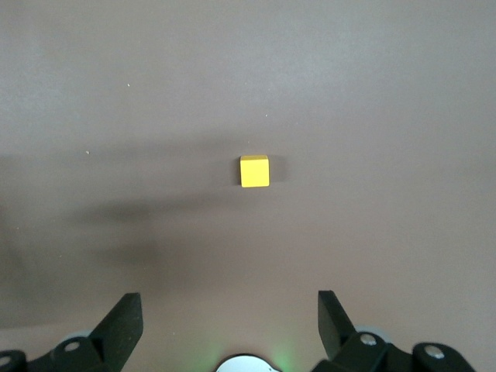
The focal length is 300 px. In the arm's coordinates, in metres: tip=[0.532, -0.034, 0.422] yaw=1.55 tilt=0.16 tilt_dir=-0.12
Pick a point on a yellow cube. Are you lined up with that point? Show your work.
Yellow cube: at (256, 176)
Going straight down, the gripper lands at: (244, 162)
Offset right in the picture ≈ 0.021 m
Offset up in the picture ≈ -0.025 m
Picture right, in the arm's axes = (cos(yaw), sin(yaw)) = (cos(1.55), sin(1.55)) = (0.021, 1.000)
Picture up, in the arm's axes = (-sin(yaw), cos(yaw)) = (-1.000, 0.021)
Move = offset right × picture right + offset up × picture up = 0.021 × (0.021, 1.000) + (-0.025) × (-1.000, 0.021) = (0.025, 0.020) m
New position = tip + move = (0.532, -0.034) + (0.025, 0.020) = (0.557, -0.014) m
Length of the move = √(0.025² + 0.020²) = 0.032 m
Lined up (within 0.02 m)? 0.032 ≥ 0.02, so no
